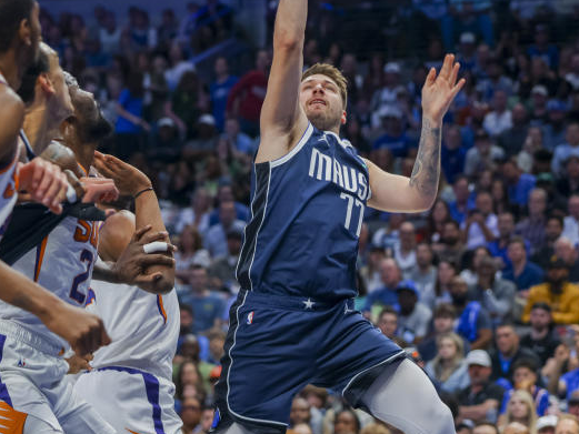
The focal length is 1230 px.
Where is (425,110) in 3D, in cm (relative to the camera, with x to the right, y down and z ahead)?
(63, -49, 567)

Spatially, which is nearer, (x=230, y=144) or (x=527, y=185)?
(x=527, y=185)

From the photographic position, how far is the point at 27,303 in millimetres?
3456

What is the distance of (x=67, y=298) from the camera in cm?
478

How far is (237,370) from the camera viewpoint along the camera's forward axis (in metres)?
5.10

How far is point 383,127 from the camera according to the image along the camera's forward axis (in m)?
16.7

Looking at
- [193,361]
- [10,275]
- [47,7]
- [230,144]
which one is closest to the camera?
[10,275]

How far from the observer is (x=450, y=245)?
1329cm

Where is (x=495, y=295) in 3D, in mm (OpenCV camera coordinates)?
(2047, 786, 12238)

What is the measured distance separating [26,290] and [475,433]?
6298 millimetres

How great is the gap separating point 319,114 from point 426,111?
0.51 metres

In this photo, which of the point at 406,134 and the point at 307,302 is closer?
the point at 307,302

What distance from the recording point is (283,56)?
4.89 m

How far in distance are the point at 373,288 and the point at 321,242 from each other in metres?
7.85

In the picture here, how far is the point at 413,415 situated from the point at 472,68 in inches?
510

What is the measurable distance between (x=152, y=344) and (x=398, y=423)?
3.68 ft

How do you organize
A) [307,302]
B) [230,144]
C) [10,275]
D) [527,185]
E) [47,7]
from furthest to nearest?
[47,7]
[230,144]
[527,185]
[307,302]
[10,275]

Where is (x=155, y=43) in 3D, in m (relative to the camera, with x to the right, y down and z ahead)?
(-2.35, -3.03, 21.58)

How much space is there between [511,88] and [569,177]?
295 centimetres

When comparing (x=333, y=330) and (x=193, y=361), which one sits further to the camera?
(x=193, y=361)

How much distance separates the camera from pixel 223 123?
18297mm

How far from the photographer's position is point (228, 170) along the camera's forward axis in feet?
54.0

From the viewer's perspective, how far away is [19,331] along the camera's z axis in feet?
15.5
